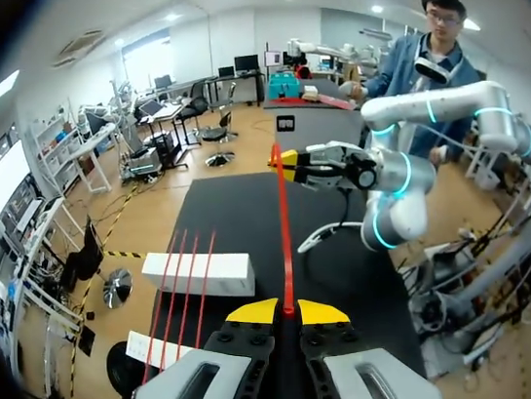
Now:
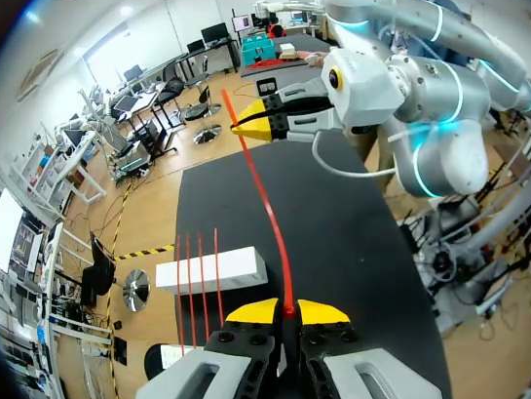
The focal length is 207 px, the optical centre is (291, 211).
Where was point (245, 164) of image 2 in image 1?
[251, 185]
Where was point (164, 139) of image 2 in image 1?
[177, 154]
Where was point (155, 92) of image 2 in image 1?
[180, 105]
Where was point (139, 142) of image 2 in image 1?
[154, 149]
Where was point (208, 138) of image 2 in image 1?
[220, 162]
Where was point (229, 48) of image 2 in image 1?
[256, 81]
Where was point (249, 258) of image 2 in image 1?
[242, 264]
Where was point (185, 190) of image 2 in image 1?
[191, 196]
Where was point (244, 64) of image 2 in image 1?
[268, 98]
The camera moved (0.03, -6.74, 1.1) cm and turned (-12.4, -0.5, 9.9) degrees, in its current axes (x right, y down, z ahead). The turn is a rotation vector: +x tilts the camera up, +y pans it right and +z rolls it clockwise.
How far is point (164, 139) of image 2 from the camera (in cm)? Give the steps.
Same point in image 1: (177, 154)
Lens distortion: too large to triangulate
Depth by eye ~ 236.9 cm
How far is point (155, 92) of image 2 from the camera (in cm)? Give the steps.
Same point in image 1: (180, 105)
Lens distortion: too large to triangulate
Depth by eye ~ 172.9 cm
